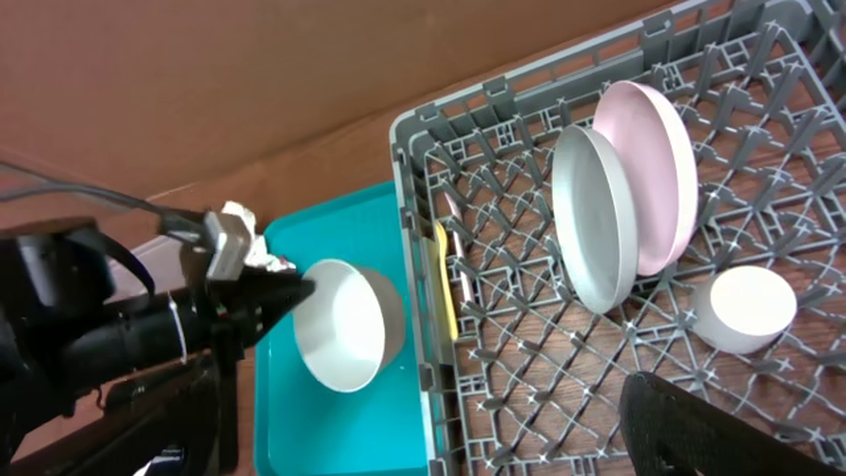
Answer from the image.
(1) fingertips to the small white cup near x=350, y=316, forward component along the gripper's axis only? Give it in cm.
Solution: 28.8 cm
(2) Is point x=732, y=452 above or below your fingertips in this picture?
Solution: below
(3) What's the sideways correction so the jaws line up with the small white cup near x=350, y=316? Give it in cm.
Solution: 7.1 cm to the left
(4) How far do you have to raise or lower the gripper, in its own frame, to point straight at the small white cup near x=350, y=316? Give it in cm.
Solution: 18.3 cm down
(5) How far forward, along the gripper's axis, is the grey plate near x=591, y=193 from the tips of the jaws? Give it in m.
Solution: 0.342 m
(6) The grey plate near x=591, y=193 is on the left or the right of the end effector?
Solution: right
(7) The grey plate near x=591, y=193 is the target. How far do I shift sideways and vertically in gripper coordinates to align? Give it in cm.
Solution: 17.2 cm to the right, 7.0 cm down
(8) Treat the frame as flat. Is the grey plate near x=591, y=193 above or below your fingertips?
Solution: above
